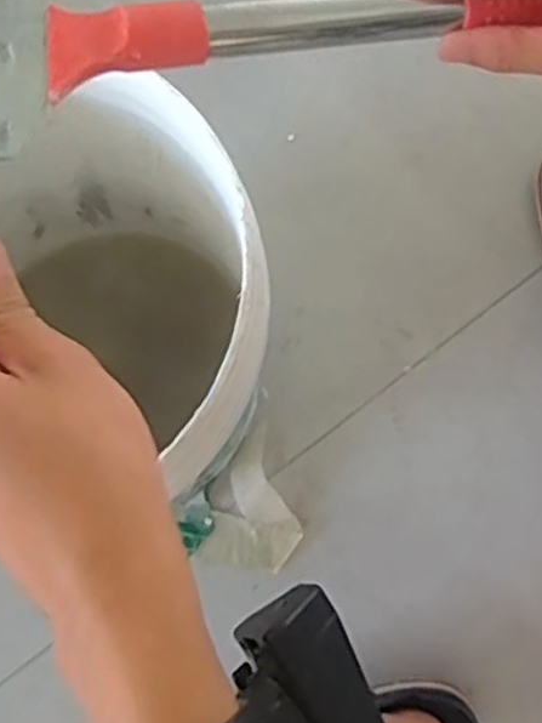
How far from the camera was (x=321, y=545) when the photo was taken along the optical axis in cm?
76.3

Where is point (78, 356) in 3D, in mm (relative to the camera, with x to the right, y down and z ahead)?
(-64, -3, 262)

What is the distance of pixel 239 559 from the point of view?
0.77m

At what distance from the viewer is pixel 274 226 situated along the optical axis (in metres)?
0.81

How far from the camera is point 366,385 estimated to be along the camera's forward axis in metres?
0.79

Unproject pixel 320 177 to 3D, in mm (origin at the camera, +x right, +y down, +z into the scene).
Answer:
(55, -202, 839)

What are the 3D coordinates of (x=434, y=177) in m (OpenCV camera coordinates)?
(0.182, -0.206, 0.851)

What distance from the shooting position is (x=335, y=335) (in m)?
0.80

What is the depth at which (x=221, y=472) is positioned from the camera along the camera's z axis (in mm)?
768

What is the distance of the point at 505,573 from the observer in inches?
30.24

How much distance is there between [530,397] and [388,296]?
17.4 centimetres

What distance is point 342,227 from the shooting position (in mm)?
828

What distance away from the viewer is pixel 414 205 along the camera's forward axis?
0.84m
